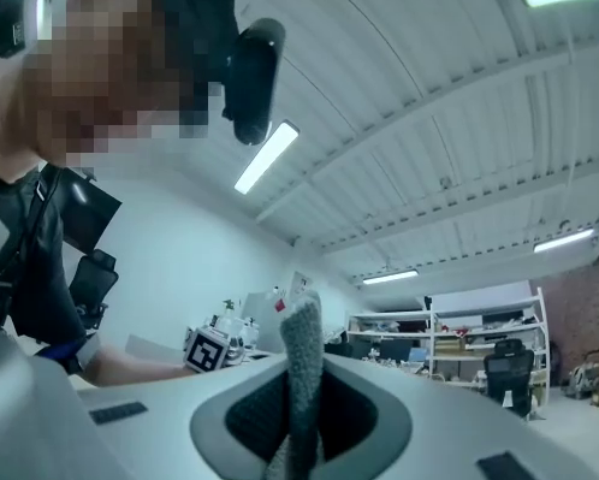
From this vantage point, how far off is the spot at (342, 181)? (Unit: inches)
The camera is 99.5in from the spot at (342, 181).
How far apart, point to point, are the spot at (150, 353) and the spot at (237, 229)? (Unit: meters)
It's about 2.741m.
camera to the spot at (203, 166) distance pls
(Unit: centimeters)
Looks like 275.6cm.
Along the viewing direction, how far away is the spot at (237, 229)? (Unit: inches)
Looks like 124.0in.
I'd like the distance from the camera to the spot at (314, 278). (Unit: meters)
Maybe 3.805m.
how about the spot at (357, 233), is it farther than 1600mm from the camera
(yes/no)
Yes.
